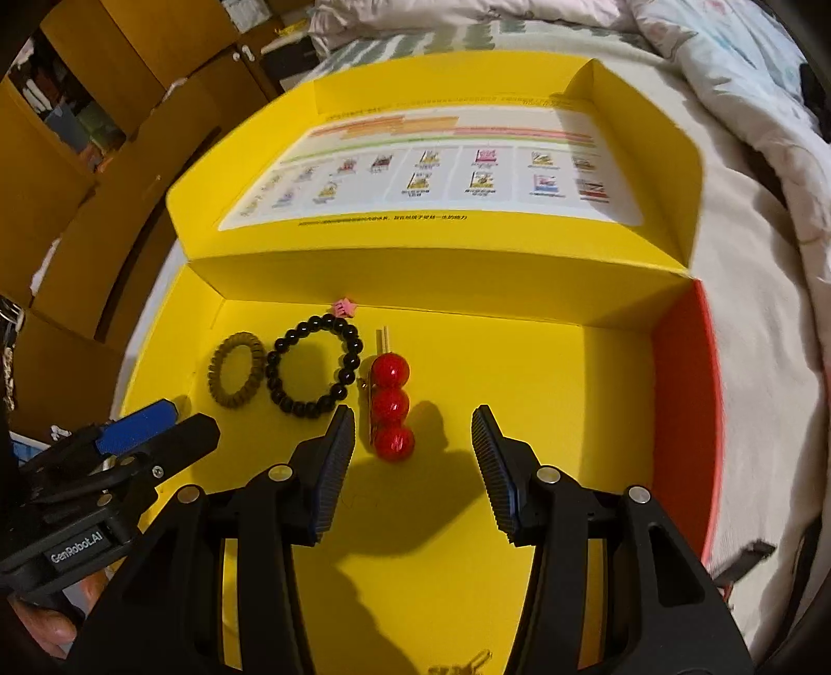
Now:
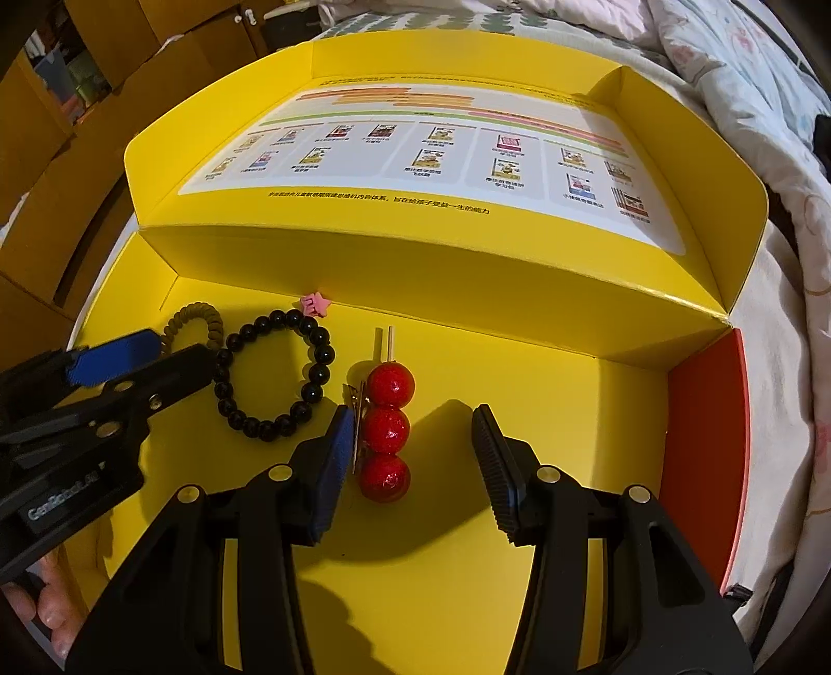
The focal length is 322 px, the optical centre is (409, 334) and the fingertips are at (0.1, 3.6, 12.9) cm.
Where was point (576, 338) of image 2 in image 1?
[553, 309]
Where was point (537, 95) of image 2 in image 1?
[516, 103]
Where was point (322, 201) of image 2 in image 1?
[339, 226]
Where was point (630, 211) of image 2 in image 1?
[590, 196]
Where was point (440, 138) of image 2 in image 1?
[429, 161]
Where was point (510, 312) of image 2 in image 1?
[495, 295]
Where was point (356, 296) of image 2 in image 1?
[376, 298]
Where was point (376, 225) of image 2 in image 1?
[381, 240]
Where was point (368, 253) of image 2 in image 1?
[378, 261]
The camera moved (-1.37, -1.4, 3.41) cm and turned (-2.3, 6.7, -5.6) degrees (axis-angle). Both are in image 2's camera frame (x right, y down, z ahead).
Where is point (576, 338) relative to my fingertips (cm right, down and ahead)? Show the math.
Match in image 1: (553, 309)
Lens distortion: large, but it has little effect on this depth
With the camera's turn undone = (553, 309) rotated by (2.3, -6.7, 5.6) degrees = (513, 309)
Disparity in x = 513 - 576 = -63 px
Pixels from centre = 513 - 409 = 104 px
Depth = (focal length * move right - pixels from centre * move ahead) / disparity = (322 * (-1.37) - 104 * 3.41) / (-63) = (-441.14 - 354.64) / (-63) = -795.78 / (-63) = 12.6 cm
Right of the camera ~ 7.2 cm
Down from the camera ~ 0.2 cm
From the fingertips = (right, down, depth) - fingertips = (7.2, 0.2, 12.6) - (0.1, 3.6, 12.9) = (7.1, -3.4, -0.3) cm
Between the fingers? no
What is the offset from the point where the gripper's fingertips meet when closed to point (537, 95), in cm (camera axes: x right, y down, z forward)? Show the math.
Match in image 1: (516, 103)
Lens distortion: large, but it has little effect on this depth
With the camera's turn undone = (516, 103) rotated by (2.3, -6.7, 5.6) degrees = (500, 101)
Disparity in x = 500 - 537 = -37 px
Pixels from centre = 500 - 409 = 91 px
Depth = (focal length * move right - pixels from centre * move ahead) / disparity = (322 * (-1.37) - 91 * 3.41) / (-37) = (-441.14 - 310.31) / (-37) = -751.45 / (-37) = 20.3 cm
Right of the camera ~ 10.9 cm
Down from the camera ~ -20.4 cm
From the fingertips = (right, down, depth) - fingertips = (10.9, -20.4, 20.3) - (0.1, 3.6, 12.9) = (10.8, -24.0, 7.4) cm
Between the fingers? no
